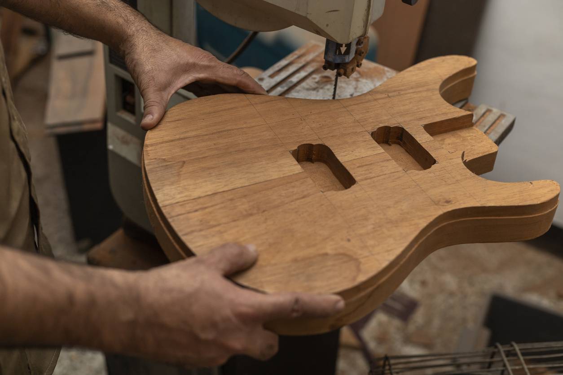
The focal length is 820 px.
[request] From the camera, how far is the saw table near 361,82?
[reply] Roughly 999 millimetres.
